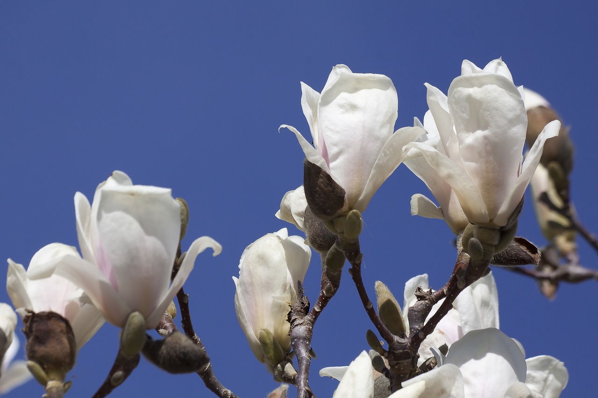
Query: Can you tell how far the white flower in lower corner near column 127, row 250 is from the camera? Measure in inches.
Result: About 18.5 in from the camera.
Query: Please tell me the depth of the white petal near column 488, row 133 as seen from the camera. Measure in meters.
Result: 0.522 m.
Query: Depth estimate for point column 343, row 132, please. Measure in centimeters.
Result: Close to 54.0 cm.
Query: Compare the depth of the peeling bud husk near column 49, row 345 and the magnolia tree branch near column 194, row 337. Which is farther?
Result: the magnolia tree branch
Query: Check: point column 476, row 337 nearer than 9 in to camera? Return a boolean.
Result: false
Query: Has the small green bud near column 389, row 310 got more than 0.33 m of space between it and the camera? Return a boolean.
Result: true
